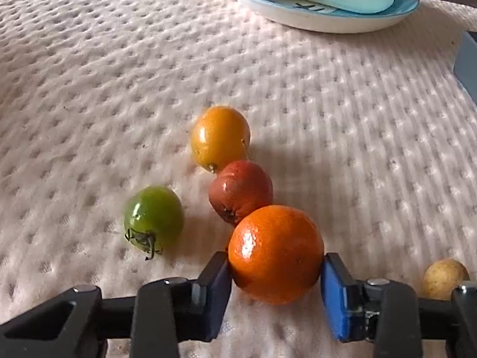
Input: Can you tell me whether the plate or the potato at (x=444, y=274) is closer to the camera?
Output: Closer: the potato
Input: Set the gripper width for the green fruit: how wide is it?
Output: Maybe 0.030m.
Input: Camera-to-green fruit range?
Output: The camera is 0.173m from the green fruit.
